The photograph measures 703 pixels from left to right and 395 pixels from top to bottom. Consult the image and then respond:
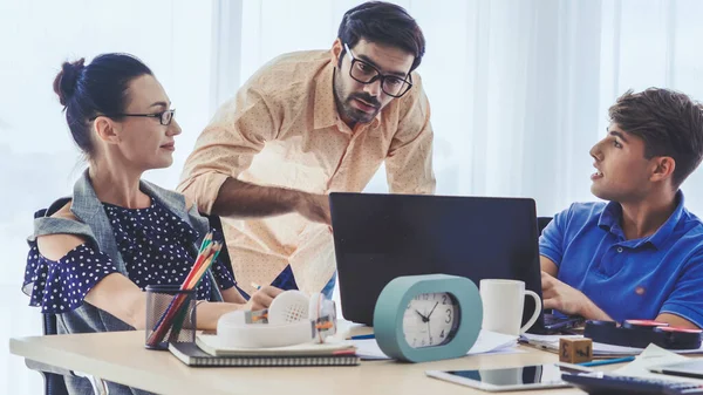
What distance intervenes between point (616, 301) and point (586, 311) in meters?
0.18

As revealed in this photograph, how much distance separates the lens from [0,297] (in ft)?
9.30

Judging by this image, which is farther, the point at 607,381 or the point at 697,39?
the point at 697,39

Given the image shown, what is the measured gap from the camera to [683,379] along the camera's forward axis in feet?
3.73

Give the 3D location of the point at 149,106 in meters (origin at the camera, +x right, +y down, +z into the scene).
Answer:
(-0.45, -0.21, 2.05)

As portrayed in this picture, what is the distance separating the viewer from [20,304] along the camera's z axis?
113 inches

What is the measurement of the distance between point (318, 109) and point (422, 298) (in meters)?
1.38

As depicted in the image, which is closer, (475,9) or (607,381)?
(607,381)

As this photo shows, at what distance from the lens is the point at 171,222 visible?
2.03 m

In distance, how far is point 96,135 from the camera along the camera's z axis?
203 cm

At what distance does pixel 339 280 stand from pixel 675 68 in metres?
2.92

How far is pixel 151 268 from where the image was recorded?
6.30 ft

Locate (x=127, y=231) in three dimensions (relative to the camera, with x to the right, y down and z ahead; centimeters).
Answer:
(-48, 7, 194)

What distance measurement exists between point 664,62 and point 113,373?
3388 millimetres

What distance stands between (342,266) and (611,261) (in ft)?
2.55

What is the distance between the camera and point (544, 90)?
13.6 ft

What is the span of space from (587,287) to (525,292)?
0.52 metres

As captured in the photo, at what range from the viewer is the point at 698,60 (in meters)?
3.94

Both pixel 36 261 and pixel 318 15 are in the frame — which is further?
pixel 318 15

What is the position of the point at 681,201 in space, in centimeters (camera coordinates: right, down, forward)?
(74, 1, 205)

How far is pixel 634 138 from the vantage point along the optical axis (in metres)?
2.13

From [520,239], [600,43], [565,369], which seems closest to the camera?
[565,369]

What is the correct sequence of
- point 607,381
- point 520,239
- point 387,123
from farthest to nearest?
point 387,123, point 520,239, point 607,381
